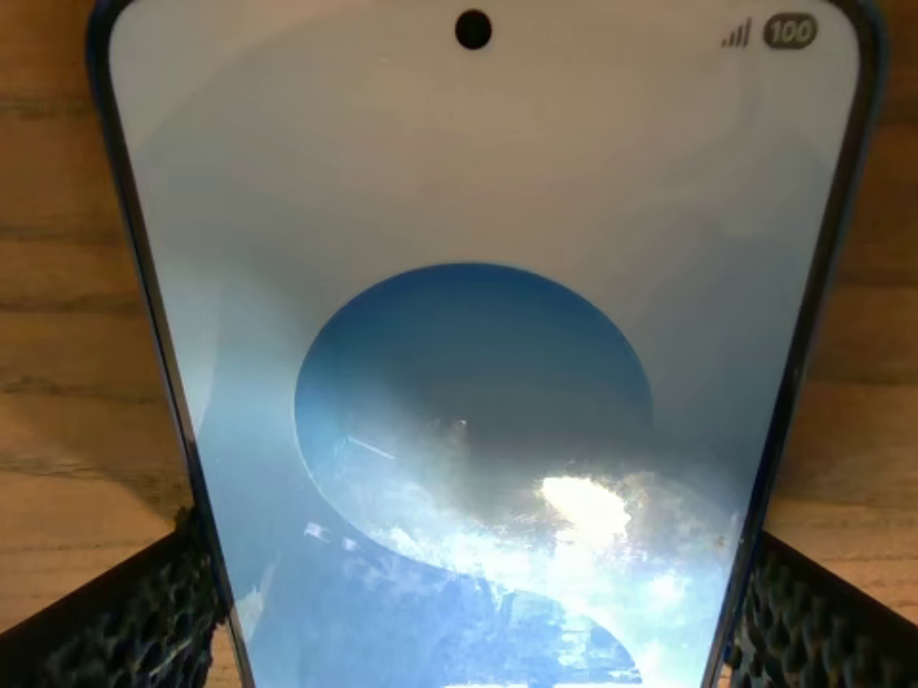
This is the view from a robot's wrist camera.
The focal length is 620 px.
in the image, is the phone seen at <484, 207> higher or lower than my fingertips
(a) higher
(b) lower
(a)
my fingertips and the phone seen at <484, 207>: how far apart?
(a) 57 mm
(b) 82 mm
(a)
